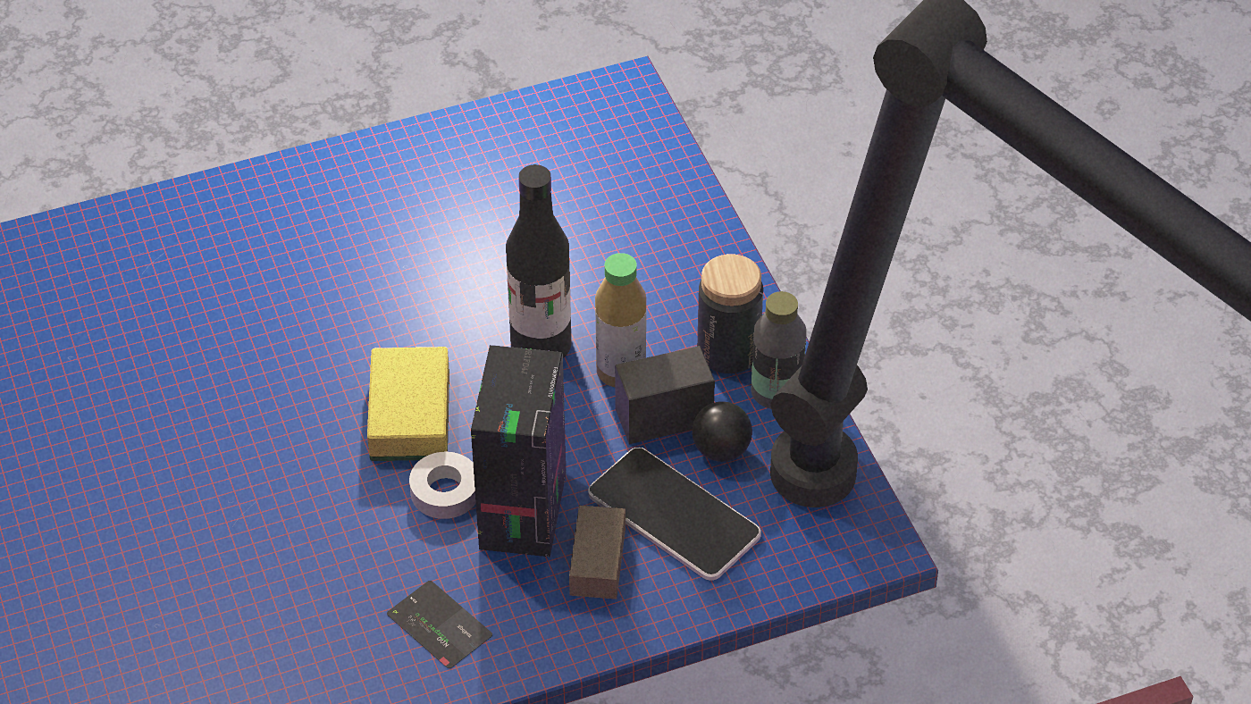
> Looking at this photo, what's the depth of the bottle at [776, 347], in meters? Use a full sentence.
Relative to the camera, the bottle at [776, 347] sits at a depth of 2.56 m.
> The spot at pixel [1139, 171] vs the box at [519, 450], which is nearer the lens? Use a full sentence.
From the camera's viewpoint, the closer of the spot at pixel [1139, 171] and the box at [519, 450] is the spot at pixel [1139, 171].
> What's the distance from my viewpoint to the ball at [722, 431], in meters? Use a full sentence.
In camera coordinates, the ball at [722, 431] has a depth of 2.55 m.
> Estimate the camera's range to the sponge at [407, 403]. In meters, please. Use a full sentence.
From where the picture was taken, the sponge at [407, 403] is about 2.59 m away.
> Determine whether the spot at pixel [1145, 195] is located at a distance greater than 5 m from the camera. (Y/N)
N.
> Which of the spot at pixel [921, 282] or the spot at pixel [401, 169] is the shorter distance from the camera? Use a full sentence.
Between the spot at pixel [401, 169] and the spot at pixel [921, 282], the nearer to the camera turns out to be the spot at pixel [401, 169].
> Depth of the spot at pixel [630, 423] from the viewer, in meters? Use a full sentence.
Seen from the camera, the spot at pixel [630, 423] lies at a depth of 2.58 m.
